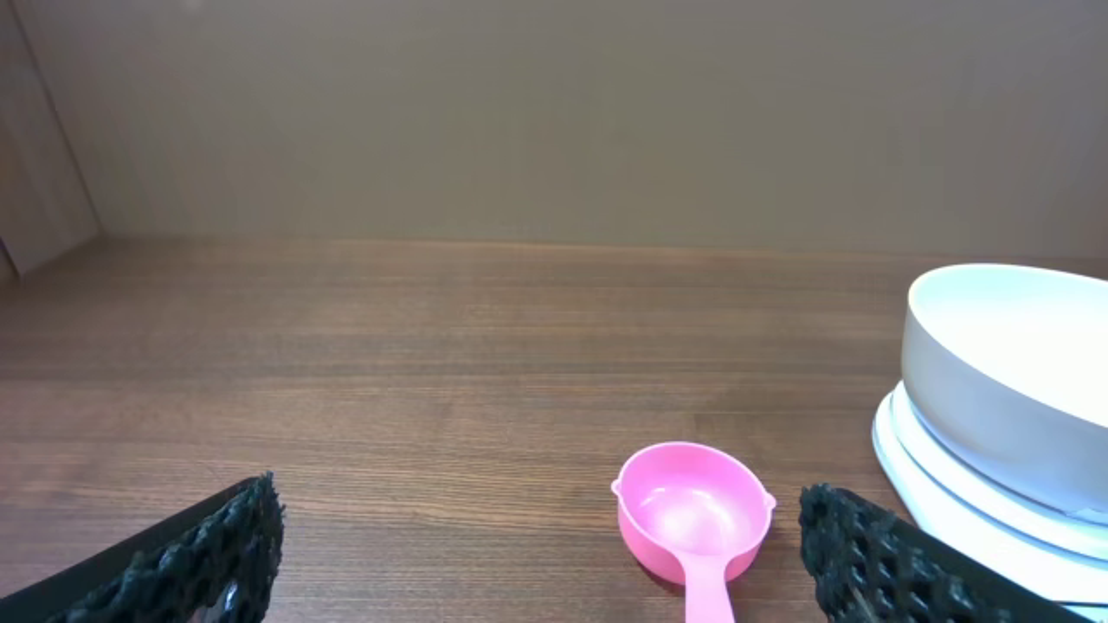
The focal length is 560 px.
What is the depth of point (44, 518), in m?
0.293
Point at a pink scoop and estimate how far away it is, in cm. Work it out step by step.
Position in the image: (693, 514)
Edge pixels: (619, 503), (754, 556)
Apparent size = √((754 − 619)² + (556 − 503)²) = 145 px
Physical size ≈ 7.0 cm
Depth = focal length × physical size ÷ apparent size = 560 × 7.0 ÷ 145 = 27.0 cm
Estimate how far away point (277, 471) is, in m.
0.325
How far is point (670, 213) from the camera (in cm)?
60.1
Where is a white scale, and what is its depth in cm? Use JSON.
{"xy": [970, 494], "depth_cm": 27.6}
